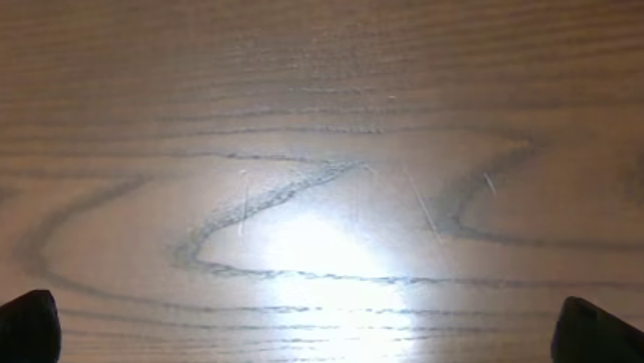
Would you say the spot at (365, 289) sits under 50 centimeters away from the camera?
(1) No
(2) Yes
2
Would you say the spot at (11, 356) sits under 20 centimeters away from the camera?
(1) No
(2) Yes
2
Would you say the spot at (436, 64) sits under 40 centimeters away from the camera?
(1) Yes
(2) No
1
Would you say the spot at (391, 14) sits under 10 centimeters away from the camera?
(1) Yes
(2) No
2
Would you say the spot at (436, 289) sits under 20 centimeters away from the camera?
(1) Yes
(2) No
2
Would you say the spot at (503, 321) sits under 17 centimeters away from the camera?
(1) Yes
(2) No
2
